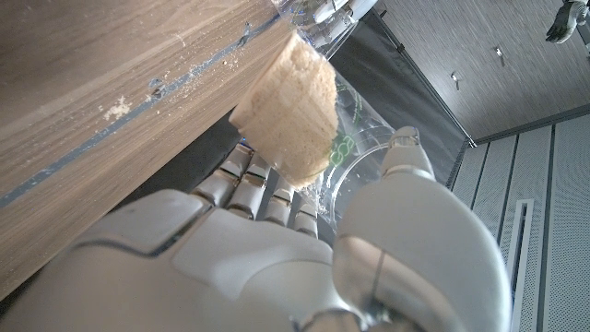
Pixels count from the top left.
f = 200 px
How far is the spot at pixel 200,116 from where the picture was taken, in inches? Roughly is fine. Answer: 18 in.
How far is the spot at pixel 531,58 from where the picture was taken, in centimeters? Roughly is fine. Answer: 148 cm, roughly.
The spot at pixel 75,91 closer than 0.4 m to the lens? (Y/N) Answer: Y
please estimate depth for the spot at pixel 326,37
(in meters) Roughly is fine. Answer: Roughly 0.34 m from the viewpoint.
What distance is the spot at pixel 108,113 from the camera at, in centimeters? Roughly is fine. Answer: Looks like 24 cm.
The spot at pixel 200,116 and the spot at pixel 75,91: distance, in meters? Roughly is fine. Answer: Best guess: 0.27 m.
